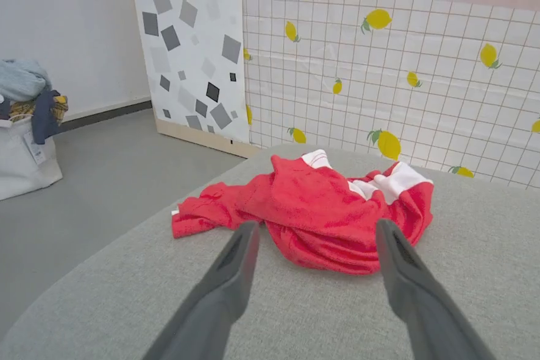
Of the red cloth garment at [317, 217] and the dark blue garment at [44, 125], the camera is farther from the dark blue garment.
